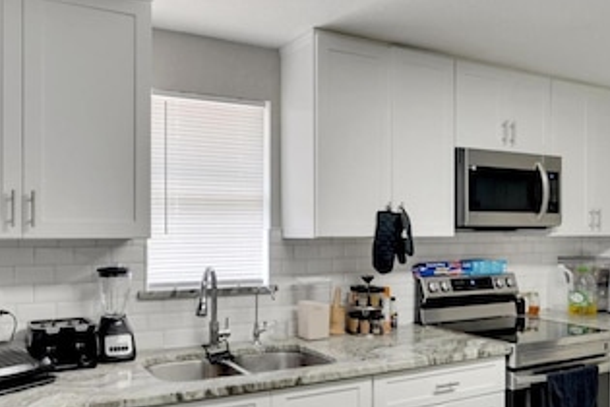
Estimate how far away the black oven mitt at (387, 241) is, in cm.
281.1
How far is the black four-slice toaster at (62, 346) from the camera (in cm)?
219.5
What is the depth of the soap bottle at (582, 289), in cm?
375.6
